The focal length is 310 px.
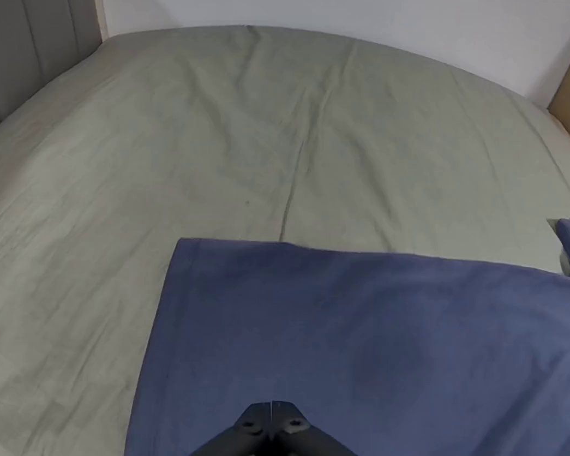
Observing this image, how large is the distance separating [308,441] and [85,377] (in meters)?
0.175

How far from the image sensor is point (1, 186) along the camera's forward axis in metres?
0.285

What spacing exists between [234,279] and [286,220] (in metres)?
0.076

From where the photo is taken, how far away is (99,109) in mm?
402

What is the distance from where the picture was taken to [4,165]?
313 mm

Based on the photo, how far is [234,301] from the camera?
0.216 m

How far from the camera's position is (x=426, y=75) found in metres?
0.650

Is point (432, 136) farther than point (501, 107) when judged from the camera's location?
No

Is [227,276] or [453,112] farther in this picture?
[453,112]

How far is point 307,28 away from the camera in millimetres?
788

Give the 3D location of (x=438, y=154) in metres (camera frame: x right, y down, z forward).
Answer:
(0.210, -0.107, 0.393)

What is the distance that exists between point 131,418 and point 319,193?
0.821 ft

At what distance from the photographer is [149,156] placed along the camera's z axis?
0.323 metres

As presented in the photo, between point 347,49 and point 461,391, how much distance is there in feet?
2.431

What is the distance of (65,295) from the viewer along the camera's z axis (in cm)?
20.3

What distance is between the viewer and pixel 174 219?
264 millimetres

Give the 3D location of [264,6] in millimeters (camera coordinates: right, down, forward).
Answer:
(-47, -632, 744)

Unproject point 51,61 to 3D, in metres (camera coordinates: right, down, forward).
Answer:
(-0.523, -0.414, 0.525)

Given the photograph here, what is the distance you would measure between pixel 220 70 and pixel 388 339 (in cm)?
50.5

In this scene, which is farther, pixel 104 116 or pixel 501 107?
pixel 501 107

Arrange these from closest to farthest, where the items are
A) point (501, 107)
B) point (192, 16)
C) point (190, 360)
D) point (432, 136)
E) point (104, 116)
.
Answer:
point (190, 360) < point (104, 116) < point (432, 136) < point (501, 107) < point (192, 16)

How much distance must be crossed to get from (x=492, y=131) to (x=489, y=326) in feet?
1.477

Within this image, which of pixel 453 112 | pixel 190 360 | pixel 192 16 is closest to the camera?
pixel 190 360
